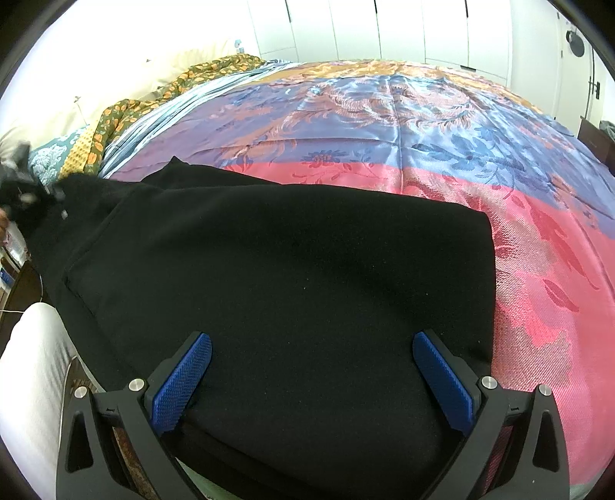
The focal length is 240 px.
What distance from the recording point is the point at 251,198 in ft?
0.449

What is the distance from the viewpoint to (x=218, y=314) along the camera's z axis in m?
0.113

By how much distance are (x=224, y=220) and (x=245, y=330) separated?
7.0 centimetres

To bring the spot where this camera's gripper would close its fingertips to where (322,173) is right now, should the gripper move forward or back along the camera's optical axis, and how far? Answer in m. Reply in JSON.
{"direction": "forward", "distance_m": 0.077}

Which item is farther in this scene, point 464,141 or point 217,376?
point 464,141

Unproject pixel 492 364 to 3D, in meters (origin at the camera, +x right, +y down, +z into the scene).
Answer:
(0.091, 0.050, 0.082)

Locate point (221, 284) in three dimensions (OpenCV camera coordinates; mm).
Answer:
(-48, 12, 122)

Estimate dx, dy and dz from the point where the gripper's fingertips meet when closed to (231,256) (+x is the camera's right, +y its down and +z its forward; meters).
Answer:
(-0.047, -0.040, 0.001)

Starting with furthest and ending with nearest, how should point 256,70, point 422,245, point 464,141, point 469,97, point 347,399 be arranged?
point 256,70
point 469,97
point 464,141
point 422,245
point 347,399

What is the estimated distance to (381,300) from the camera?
107 mm

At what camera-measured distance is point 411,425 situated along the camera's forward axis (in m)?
0.067

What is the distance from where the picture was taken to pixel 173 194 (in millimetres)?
162

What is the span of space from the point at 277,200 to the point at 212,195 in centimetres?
5.3

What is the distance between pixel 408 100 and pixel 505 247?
362 mm

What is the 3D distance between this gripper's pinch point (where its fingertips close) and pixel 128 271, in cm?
14.0

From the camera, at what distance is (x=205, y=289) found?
12.2 centimetres

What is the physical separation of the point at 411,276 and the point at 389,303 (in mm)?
17

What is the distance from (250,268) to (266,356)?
49mm

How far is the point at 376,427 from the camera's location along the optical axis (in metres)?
0.070

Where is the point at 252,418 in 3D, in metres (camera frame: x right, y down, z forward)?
(-0.023, 0.062, 0.077)

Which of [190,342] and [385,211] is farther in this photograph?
[385,211]

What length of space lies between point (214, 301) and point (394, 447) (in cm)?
10.9

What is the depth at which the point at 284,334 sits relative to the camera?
0.103 m

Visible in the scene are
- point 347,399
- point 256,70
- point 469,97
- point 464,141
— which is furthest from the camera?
point 256,70

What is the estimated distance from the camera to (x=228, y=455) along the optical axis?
6.8 cm

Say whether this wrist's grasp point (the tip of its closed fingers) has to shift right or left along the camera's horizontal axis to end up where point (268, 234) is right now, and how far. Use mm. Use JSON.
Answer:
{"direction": "left", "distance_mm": 25}

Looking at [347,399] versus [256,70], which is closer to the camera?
[347,399]
